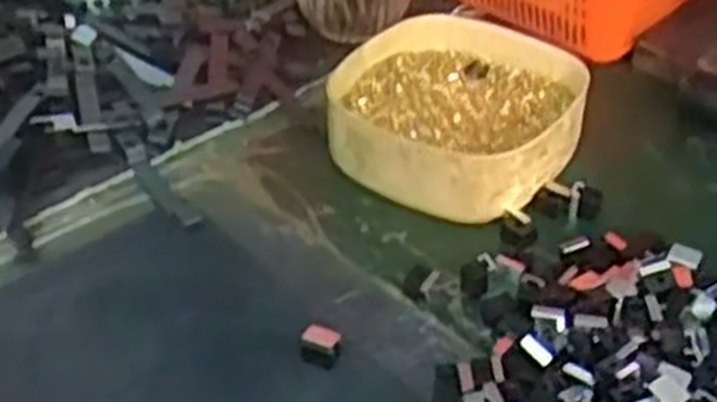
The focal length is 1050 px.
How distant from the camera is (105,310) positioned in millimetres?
545

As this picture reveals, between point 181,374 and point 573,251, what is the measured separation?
0.219m

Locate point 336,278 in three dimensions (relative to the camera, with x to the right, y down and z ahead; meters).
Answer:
(-0.012, 0.041, 0.556)

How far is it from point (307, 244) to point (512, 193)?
120mm

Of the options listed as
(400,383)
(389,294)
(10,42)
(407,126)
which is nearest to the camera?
(400,383)

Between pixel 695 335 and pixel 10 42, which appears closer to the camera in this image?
pixel 695 335

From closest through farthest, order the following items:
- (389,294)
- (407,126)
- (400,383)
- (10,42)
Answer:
(400,383), (389,294), (407,126), (10,42)

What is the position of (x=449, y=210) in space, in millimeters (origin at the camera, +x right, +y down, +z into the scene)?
(52, 6, 597)

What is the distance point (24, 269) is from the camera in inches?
22.48

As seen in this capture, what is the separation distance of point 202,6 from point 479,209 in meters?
0.273

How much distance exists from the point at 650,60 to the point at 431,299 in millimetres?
282

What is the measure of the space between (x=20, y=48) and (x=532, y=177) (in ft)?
1.154

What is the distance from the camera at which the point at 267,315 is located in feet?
1.756

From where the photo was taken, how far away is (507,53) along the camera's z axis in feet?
2.275

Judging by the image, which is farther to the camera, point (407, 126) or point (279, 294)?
point (407, 126)

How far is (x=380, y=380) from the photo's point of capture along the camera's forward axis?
49.9 centimetres

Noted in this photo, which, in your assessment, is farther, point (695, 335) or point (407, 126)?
point (407, 126)

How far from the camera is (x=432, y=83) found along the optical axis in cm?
67.4

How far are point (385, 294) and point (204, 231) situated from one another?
0.109m

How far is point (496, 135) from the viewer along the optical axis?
637mm

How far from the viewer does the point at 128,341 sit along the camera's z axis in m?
0.529

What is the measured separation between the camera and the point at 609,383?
47.7cm

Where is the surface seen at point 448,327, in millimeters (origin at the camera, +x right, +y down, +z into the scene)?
(46, 64, 535)
